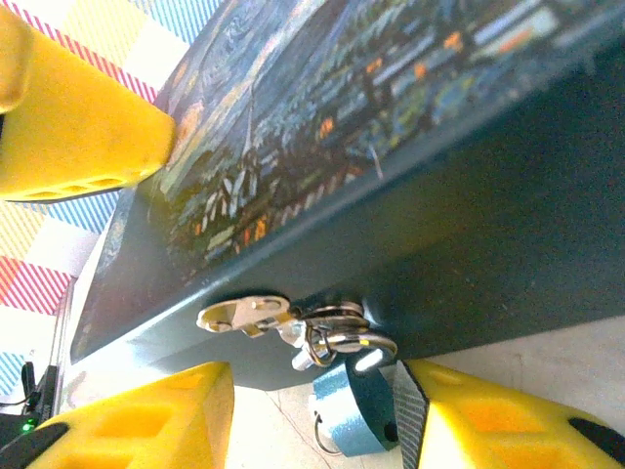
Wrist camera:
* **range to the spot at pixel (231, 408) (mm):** 93
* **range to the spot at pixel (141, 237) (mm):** 109
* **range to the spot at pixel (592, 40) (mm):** 31
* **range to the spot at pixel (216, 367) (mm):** 85
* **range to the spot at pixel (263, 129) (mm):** 71
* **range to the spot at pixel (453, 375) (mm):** 79
